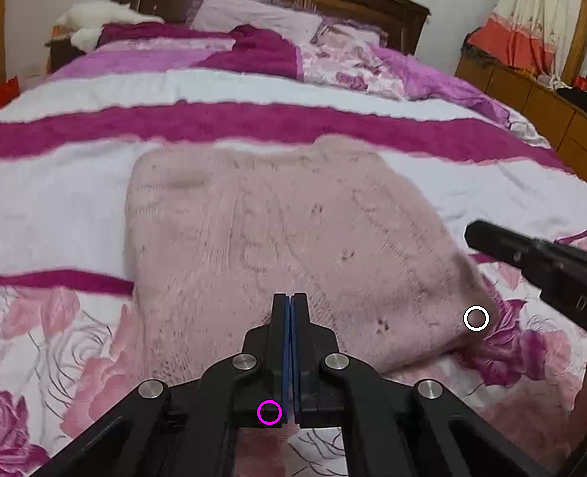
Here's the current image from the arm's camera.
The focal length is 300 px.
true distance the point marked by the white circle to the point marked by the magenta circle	13.8 cm
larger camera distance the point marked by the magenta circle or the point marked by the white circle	the point marked by the white circle
